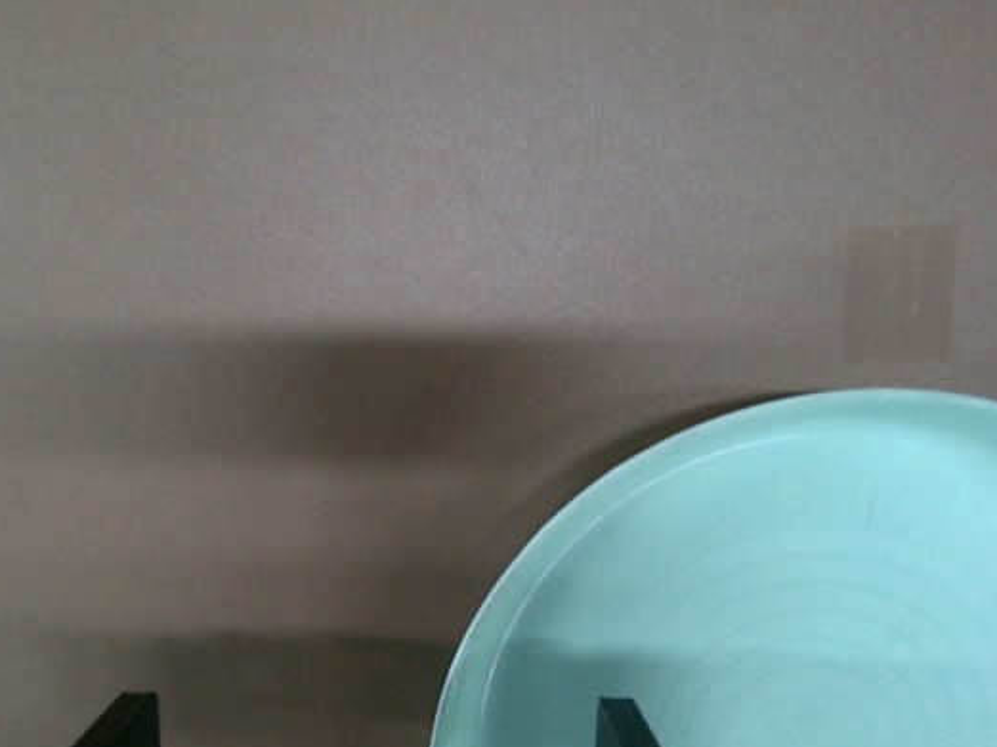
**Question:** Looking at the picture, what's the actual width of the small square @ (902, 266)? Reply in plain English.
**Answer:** The real width of the small square @ (902, 266) is roughly 24 mm.

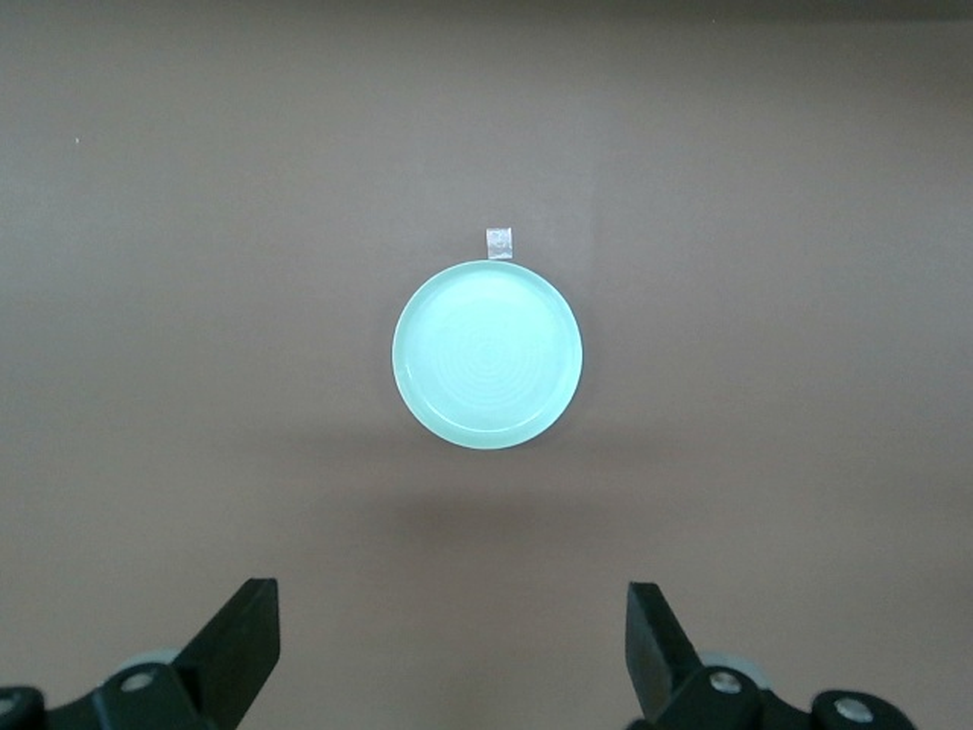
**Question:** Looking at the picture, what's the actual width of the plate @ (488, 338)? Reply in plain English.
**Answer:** The real width of the plate @ (488, 338) is roughly 186 mm.

